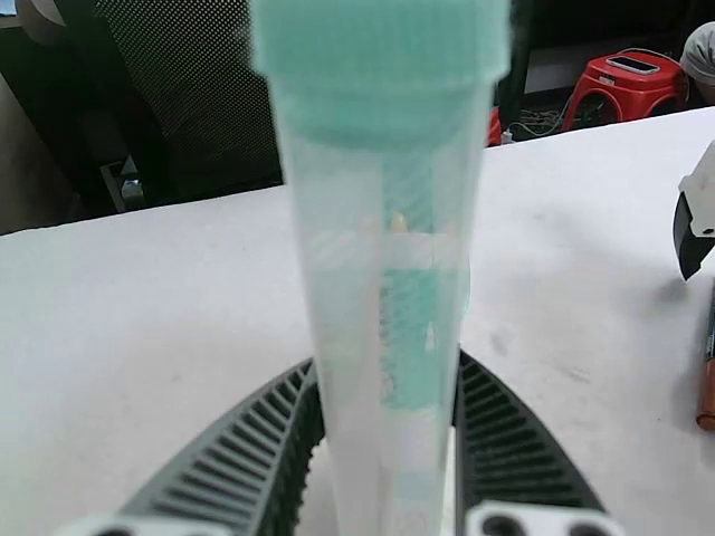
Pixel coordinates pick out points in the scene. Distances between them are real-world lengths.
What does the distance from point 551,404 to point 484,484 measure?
177mm

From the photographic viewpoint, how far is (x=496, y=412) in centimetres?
14.4

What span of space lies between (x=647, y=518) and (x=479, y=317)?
0.14 meters

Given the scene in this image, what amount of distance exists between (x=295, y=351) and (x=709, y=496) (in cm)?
22.7

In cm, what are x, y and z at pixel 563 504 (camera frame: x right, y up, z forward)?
(4.7, -5.2, 11.0)

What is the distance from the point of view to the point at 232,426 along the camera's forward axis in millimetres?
140

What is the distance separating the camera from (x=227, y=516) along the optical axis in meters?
0.11

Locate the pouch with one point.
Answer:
(380, 223)

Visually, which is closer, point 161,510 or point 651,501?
point 161,510

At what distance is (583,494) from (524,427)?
2.6 centimetres

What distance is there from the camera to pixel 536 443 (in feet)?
0.42

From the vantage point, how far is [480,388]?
6.22 inches

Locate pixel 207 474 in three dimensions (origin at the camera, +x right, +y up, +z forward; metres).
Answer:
(-0.033, -0.051, 0.123)

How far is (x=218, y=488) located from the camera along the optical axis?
0.12 meters

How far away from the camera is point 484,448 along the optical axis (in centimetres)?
13.2

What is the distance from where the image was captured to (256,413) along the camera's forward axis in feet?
0.48
